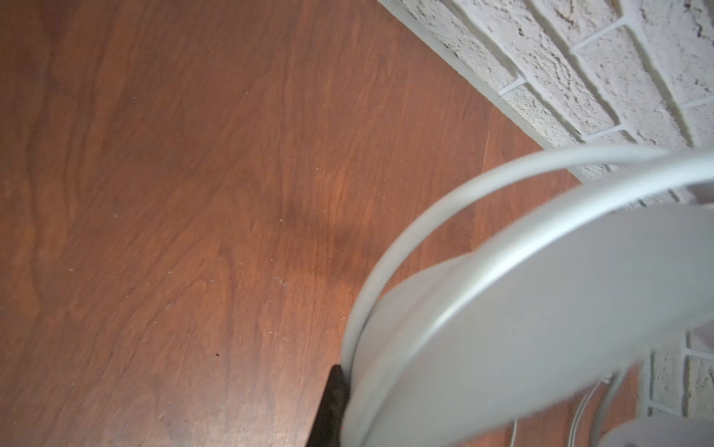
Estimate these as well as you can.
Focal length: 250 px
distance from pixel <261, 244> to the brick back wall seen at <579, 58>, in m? 0.399
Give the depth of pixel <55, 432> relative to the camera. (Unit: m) 0.136
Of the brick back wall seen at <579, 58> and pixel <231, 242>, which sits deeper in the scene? brick back wall seen at <579, 58>
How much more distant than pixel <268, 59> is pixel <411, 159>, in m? 0.065
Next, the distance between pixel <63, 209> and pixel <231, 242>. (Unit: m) 0.087
